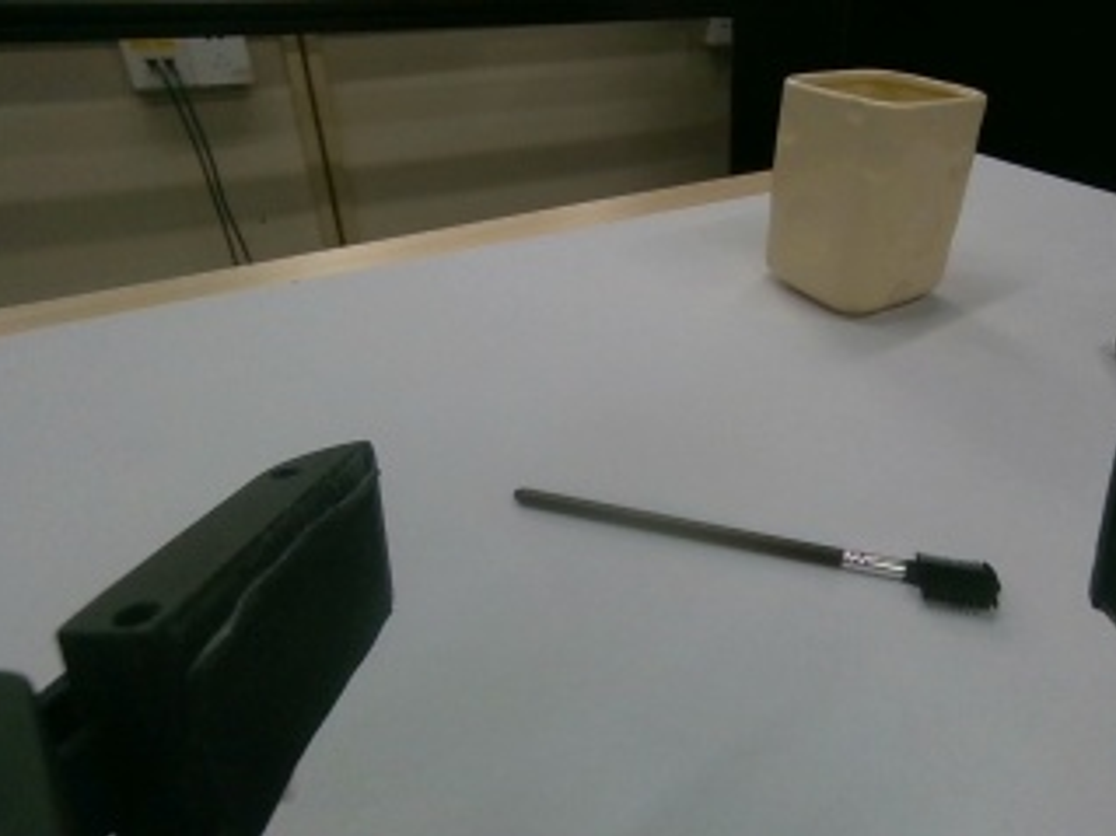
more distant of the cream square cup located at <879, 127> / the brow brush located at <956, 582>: cream square cup
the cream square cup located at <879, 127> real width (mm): 96
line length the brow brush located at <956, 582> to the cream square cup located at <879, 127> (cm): 21.5
